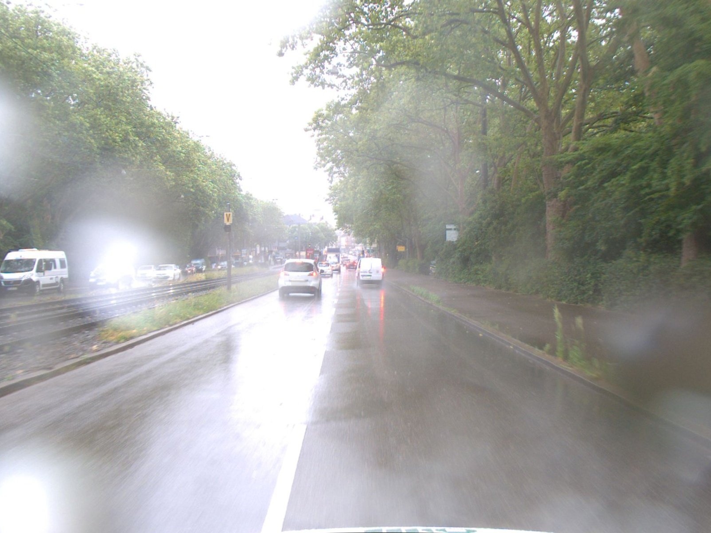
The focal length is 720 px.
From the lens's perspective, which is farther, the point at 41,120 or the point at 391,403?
the point at 41,120

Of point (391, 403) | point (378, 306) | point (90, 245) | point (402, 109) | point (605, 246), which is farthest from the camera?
point (90, 245)

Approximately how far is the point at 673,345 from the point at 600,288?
10.7m

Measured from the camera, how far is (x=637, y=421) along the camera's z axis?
7105mm

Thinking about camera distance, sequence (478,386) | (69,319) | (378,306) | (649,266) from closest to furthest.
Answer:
(478,386) < (649,266) < (69,319) < (378,306)

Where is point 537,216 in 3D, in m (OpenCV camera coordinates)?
(7.76, -2.02, 30.31)

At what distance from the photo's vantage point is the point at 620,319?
55.3ft

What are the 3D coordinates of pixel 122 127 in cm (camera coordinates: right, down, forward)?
(-1754, -995, 5469)

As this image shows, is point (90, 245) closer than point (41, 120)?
No

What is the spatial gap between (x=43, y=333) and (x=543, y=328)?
10.2 metres

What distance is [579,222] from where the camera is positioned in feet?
81.7

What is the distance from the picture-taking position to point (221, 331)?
16.1 m

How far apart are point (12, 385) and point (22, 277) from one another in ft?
112

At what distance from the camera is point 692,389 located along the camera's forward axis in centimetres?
806

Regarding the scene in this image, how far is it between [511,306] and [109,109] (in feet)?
145

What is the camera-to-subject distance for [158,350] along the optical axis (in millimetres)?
12523

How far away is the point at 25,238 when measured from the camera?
57.9 meters

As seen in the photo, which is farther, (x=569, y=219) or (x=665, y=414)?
(x=569, y=219)

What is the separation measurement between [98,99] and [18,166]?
7922 millimetres

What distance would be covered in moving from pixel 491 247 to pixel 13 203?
3986 cm

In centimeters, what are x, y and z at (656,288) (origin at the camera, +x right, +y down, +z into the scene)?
(719, 51, 1689)

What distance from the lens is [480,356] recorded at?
11.8m

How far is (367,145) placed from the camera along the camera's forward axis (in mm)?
50281
